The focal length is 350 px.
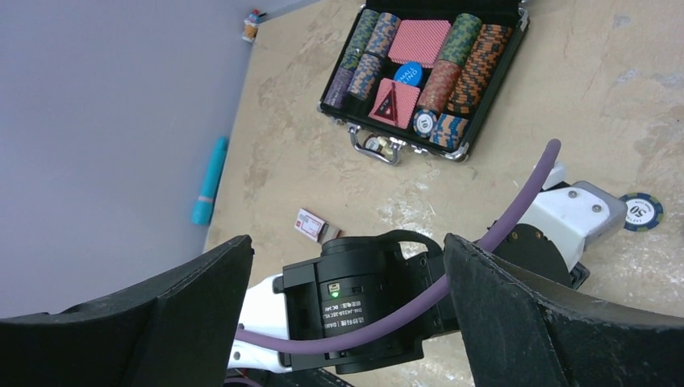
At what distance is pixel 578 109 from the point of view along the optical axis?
404 mm

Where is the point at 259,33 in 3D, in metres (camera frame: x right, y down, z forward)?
(-0.230, -0.425, 0.897)

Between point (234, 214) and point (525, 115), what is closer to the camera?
point (525, 115)

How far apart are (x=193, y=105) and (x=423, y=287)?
820mm

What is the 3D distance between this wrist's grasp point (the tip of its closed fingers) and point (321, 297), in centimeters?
8.3

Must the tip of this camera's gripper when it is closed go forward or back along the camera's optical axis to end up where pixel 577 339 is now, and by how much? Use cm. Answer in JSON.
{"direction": "back", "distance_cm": 8.6}

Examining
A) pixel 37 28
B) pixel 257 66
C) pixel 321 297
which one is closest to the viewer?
pixel 321 297

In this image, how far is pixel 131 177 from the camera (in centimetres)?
77.6

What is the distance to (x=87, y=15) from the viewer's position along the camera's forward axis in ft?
2.251

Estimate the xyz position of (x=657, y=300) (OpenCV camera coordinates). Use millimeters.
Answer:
(295, 97, 330)

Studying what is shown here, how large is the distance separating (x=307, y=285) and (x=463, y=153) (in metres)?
0.305

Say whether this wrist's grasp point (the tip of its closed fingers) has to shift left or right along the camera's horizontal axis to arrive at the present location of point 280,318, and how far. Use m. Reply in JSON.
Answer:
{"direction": "left", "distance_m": 0.043}

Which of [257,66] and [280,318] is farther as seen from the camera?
[257,66]

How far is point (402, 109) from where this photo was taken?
0.533 meters

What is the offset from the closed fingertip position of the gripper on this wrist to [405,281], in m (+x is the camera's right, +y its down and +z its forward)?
(0.041, 0.032, 0.094)

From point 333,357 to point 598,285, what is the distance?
310 millimetres

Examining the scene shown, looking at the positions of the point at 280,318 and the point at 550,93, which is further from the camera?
the point at 550,93

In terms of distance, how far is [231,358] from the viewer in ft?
0.773

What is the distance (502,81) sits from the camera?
46.6 centimetres

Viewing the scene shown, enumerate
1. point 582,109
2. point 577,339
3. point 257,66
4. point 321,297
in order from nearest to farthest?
point 577,339 < point 321,297 < point 582,109 < point 257,66

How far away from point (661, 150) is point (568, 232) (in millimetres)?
212

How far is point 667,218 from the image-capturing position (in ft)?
1.106

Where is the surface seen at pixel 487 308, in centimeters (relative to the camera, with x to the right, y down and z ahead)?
(4.1, 3.2, 10.3)

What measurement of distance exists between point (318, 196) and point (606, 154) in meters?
0.433

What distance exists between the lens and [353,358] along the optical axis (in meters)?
0.205

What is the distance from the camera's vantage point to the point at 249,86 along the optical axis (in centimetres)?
87.2

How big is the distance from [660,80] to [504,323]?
422mm
